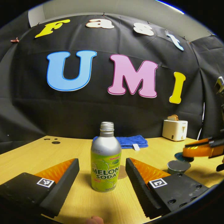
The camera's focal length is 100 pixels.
Range to the spot at pixel 109,130?
a) 10.5 in
b) 7.5 in
c) 14.8 in
d) 20.9 in
b

How far is the spot at pixel 126,134 from where the picture was taken?
a) 11.0 in
b) 27.9 in
c) 17.6 in
d) 44.4 in
b

Quick one: depth of the soda bottle seen at 105,161?
a) 13.2 in
b) 6.6 in
b

